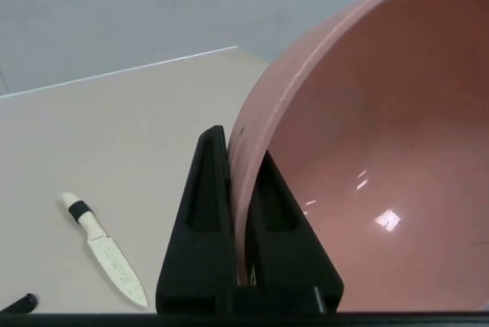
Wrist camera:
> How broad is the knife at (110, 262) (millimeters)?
About 27 millimeters, judging by the image.
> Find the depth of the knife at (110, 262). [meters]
0.375 meters, roughly.
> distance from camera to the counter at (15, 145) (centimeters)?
That's 58.2 centimeters.
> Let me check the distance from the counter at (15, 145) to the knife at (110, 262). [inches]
Just about 13.7 inches.
